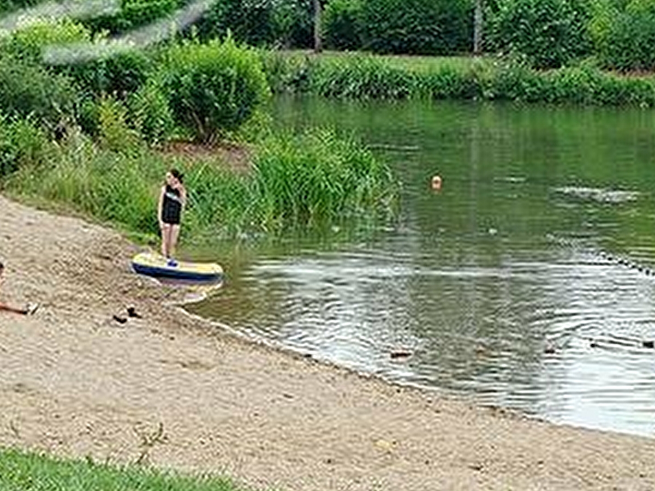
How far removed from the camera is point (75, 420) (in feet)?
49.4

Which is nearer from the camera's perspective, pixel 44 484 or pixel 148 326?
pixel 44 484

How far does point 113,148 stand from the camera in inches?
1373

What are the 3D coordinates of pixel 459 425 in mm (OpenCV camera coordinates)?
(1208, 1653, 17125)

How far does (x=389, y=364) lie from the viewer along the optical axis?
2096 cm

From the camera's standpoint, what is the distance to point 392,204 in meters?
36.3

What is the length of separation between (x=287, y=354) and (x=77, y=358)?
3169 millimetres

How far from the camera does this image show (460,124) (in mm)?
60195

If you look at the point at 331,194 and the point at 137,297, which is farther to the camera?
the point at 331,194

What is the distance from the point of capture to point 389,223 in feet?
112

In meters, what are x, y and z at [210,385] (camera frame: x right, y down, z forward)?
(-1.11, 1.33, 17.69)

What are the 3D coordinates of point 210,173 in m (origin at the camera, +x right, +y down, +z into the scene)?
(-2.05, -1.26, 32.91)

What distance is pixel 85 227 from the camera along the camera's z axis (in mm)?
29323

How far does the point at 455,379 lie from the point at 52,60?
1997cm

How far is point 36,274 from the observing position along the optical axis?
2448 cm

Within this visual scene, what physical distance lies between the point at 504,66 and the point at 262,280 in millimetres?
51355

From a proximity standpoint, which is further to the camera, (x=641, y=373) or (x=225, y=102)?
(x=225, y=102)

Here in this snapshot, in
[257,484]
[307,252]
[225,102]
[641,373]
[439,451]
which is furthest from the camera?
[225,102]

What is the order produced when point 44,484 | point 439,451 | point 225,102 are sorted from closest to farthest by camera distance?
point 44,484 < point 439,451 < point 225,102

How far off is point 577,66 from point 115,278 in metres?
54.5

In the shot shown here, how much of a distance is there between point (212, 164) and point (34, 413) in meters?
20.5

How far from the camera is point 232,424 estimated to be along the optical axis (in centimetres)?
1593

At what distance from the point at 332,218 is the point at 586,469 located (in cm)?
1782
